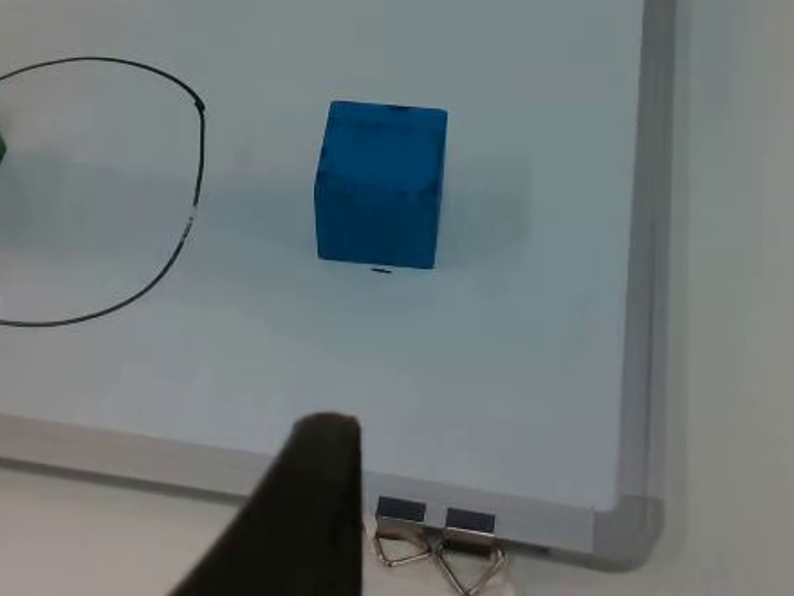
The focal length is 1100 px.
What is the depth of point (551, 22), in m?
0.568
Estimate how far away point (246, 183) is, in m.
0.498
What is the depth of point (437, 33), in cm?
56.3
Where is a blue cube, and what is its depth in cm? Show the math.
Location: (379, 186)
Edges: (372, 263), (385, 105)
Size in pixels = √((385 − 372)² + (263 − 105)²) = 159 px
Real size ≈ 6.7 cm
Distance = focal length × real size / size in pixels = 1100 × 6.7 / 159 = 46.4 cm
